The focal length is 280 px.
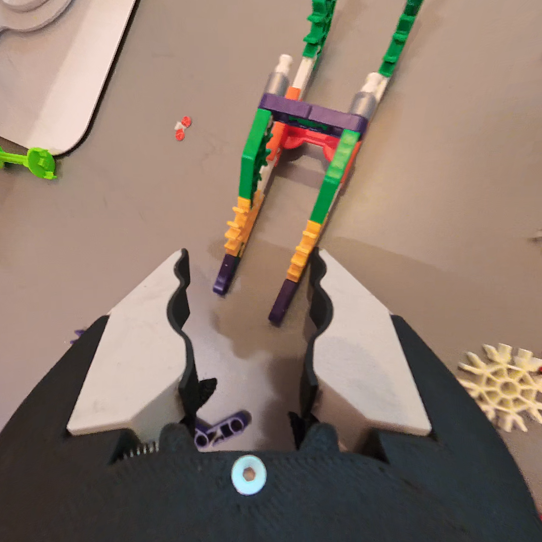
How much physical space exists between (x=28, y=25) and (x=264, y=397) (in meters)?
0.288

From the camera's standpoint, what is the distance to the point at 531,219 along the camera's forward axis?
140 mm

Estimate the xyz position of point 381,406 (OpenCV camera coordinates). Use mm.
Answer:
(25, 31, 65)

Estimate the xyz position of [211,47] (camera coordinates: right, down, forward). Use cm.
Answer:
(-3.7, -13.4, 17.2)

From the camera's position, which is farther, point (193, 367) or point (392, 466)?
point (193, 367)

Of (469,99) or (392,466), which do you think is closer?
(392,466)

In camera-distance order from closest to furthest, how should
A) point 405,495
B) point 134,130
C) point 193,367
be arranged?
point 405,495, point 193,367, point 134,130

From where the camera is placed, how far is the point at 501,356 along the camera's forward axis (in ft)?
0.442

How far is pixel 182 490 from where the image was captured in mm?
45

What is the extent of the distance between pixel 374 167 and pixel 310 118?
0.052 metres

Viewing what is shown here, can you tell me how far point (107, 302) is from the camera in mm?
174

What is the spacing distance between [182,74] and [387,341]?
0.190m

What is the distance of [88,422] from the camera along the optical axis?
0.187 feet

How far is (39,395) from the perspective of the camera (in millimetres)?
61

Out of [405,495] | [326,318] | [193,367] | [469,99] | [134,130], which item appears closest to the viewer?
[405,495]

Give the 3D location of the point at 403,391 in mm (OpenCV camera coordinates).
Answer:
(31, 29, 69)

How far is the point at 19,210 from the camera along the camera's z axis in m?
0.189

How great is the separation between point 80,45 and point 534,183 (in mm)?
275

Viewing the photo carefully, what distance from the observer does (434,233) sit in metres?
0.147

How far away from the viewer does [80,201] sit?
182 mm

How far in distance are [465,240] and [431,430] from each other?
11.3 cm

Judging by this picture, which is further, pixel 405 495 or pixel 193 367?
pixel 193 367

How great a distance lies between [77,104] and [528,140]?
256 mm
